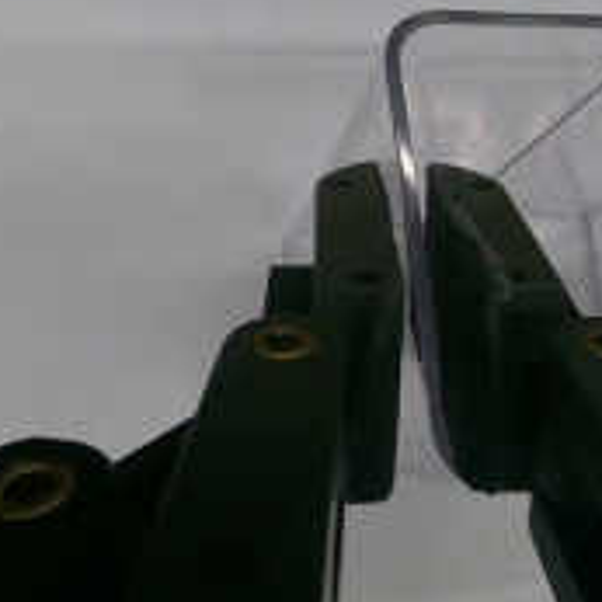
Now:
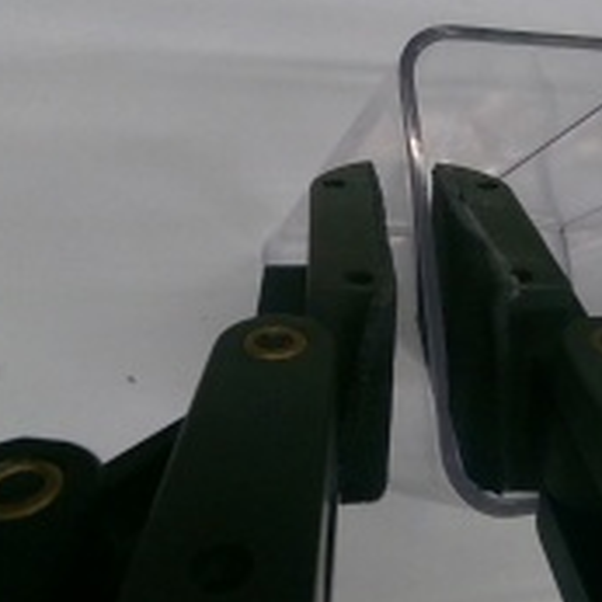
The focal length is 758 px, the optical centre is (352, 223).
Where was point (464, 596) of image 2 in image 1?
out of view
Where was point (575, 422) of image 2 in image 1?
on the gripper
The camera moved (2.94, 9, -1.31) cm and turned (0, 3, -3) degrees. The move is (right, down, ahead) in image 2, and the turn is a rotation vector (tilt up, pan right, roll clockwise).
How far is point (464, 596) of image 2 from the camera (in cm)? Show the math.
In image 1: out of view, so can't triangulate
Depth by eye ~ 18.3 cm
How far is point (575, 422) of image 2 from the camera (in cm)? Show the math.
In image 1: it moves with the camera, so can't triangulate
Depth by eye ~ 7.0 cm
